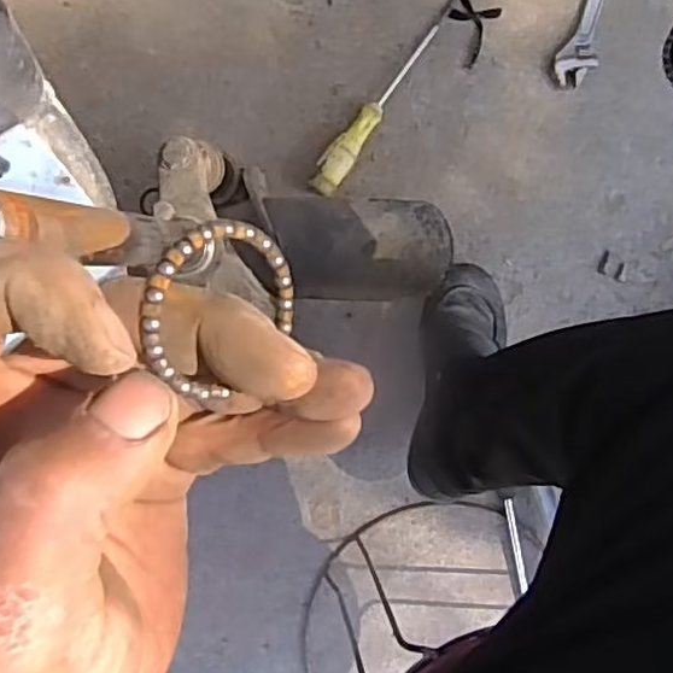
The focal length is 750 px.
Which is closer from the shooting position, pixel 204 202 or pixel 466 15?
pixel 204 202

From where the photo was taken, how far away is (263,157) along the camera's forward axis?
807 mm

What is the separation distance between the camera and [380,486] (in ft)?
2.755

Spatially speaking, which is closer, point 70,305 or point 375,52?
point 70,305

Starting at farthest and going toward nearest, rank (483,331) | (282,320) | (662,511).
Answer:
(483,331)
(662,511)
(282,320)

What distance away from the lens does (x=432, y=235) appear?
63.1 cm

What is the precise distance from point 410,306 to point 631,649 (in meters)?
0.461

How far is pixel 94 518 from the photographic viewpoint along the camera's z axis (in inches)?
5.42

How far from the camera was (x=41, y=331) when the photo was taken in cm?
14.5

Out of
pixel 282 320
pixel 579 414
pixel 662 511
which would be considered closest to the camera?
pixel 282 320

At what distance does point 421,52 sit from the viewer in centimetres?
82.1

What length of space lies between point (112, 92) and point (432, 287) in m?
0.410

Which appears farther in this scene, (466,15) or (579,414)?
(466,15)

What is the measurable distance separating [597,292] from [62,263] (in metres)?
0.794

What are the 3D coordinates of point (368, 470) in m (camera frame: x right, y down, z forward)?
(0.036, 0.151, 0.838)

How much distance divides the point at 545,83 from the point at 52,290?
800mm

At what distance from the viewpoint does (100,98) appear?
0.793 metres

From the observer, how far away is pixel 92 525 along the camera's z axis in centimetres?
13.8

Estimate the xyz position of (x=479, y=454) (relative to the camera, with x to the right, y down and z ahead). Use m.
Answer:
(0.125, 0.103, 0.648)

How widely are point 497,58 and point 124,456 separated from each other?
31.28 inches

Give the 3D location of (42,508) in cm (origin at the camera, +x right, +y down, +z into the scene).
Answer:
(-5.2, 3.0, 13.2)

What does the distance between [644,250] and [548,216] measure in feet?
0.400

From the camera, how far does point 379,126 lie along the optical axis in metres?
0.819
